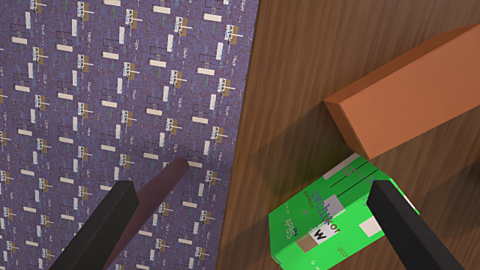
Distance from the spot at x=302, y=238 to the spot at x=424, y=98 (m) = 0.099
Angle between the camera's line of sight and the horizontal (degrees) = 76
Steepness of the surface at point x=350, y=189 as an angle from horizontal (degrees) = 90
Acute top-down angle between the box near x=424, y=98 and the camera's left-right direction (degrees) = 32
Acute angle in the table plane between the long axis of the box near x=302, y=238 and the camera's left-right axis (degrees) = 41
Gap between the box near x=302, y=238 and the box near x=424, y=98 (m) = 0.007
